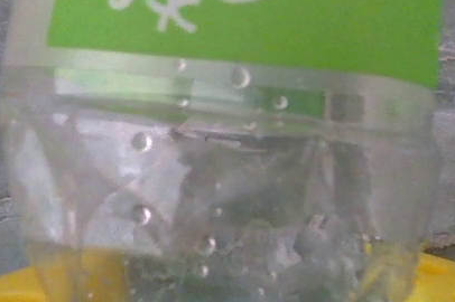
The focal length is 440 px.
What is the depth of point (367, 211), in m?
0.082
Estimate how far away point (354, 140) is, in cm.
8.7
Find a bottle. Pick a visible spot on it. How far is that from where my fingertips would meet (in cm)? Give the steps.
Where the fingertips would meet: pixel (247, 266), depth ≈ 9.3 cm
Bottle: pixel (220, 77), depth ≈ 8.7 cm
Forward = object depth - fingertip depth = 8.7 - 9.3 = -0.6 cm
Right of the fingertips ≈ -0.5 cm
Down from the fingertips ≈ -4.0 cm
Straight-line distance = √(forward² + right² + down²) = √((-0.6)² + (-0.5)² + (-4.0)²) = 4.1 cm
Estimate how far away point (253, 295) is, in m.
0.067
